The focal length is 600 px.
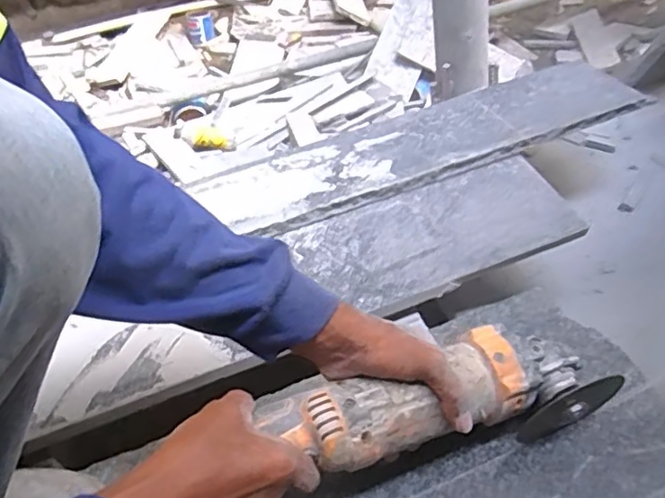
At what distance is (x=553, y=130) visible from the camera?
0.753 meters

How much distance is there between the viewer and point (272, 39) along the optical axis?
240.4 cm

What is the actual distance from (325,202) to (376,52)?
1510mm

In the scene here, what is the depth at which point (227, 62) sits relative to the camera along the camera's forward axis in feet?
7.912

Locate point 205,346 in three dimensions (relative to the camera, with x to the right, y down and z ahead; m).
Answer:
(-0.128, 0.098, 0.600)

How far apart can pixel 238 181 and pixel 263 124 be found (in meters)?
1.249

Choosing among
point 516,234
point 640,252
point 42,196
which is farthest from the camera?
point 640,252

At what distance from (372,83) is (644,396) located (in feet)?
5.568

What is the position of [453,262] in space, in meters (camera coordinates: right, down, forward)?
(0.131, 0.014, 0.649)

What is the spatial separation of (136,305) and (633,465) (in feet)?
1.398

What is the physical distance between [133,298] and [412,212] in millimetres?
391

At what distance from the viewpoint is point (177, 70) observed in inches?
88.66

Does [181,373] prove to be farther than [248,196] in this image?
No

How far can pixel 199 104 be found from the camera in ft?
6.738

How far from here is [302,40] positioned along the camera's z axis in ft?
7.943

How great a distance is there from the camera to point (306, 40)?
242.0 centimetres

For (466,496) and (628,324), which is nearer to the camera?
(466,496)

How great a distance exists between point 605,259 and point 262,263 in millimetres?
591

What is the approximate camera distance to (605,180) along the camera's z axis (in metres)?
0.922

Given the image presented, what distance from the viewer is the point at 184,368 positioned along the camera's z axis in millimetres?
589

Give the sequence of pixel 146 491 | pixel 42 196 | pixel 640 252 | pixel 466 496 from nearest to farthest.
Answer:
pixel 42 196, pixel 146 491, pixel 466 496, pixel 640 252

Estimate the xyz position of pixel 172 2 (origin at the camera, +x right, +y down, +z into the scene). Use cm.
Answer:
(-69.5, -107.6, 258.5)

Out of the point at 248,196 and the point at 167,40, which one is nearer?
the point at 248,196
